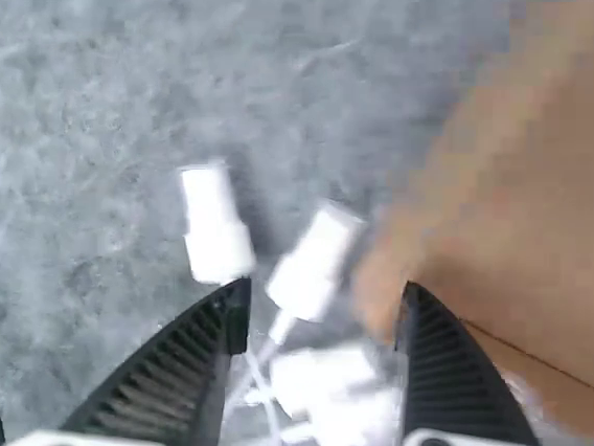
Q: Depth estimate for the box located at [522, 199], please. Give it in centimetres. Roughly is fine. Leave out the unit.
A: 19
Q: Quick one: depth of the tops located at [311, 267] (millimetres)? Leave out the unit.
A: 186
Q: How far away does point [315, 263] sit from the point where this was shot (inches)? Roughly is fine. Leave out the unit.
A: 7
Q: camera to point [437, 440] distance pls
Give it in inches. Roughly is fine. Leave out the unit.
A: 3
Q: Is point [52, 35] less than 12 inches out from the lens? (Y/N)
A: Y
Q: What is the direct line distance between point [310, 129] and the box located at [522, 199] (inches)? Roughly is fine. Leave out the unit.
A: 3
